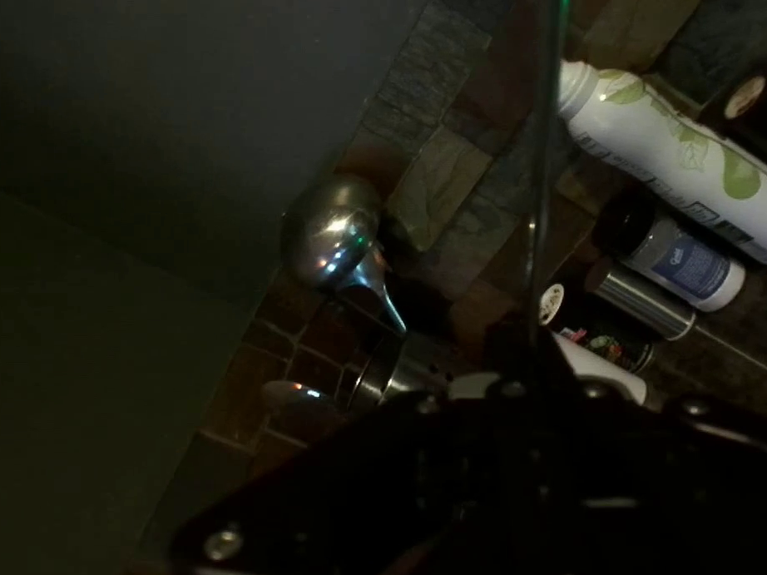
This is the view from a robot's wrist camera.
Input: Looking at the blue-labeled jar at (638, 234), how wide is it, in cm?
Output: 4 cm wide.
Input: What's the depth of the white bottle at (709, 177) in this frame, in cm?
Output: Around 38 cm.
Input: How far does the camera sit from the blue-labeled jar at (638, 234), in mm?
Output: Roughly 420 mm.
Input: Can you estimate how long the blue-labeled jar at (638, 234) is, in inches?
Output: It's 4 in long.
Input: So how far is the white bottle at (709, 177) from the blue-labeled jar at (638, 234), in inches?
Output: 2 in or so.
